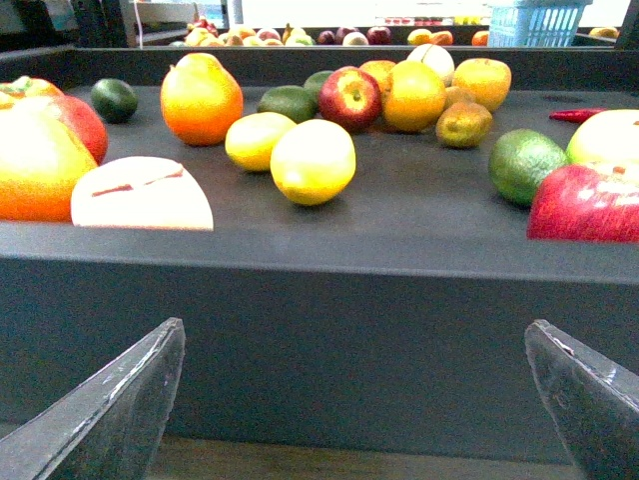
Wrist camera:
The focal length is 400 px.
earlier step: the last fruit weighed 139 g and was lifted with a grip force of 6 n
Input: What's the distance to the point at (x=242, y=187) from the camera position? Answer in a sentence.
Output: The distance between the lens and the point at (x=242, y=187) is 382 millimeters.
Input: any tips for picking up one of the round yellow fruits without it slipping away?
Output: close the fingers slowly around its middle and squeeze just enough to hold it, so it doesn't roll or bruise.
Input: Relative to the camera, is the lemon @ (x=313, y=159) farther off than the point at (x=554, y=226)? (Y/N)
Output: Y
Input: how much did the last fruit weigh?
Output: the last fruit weighed 139 g.
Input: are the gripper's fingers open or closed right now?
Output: they're wide open
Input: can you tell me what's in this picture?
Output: a bunch of colorful fruits and some other produce are spread out on a dark surface, with more fruit and a light blue basket in the background.
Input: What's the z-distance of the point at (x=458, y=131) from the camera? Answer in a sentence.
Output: The camera is separated from the point at (x=458, y=131) by 470 millimeters.
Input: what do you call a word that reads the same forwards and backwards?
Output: it's called a palindrome, like 'level'.
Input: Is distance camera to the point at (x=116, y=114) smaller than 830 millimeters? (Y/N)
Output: Y
